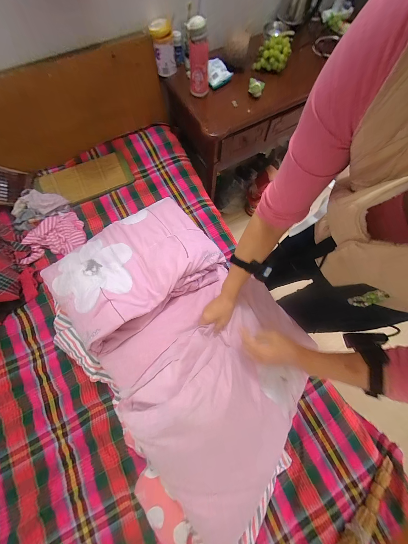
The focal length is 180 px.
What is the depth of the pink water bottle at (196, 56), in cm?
75.6
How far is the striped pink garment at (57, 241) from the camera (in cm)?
86.6
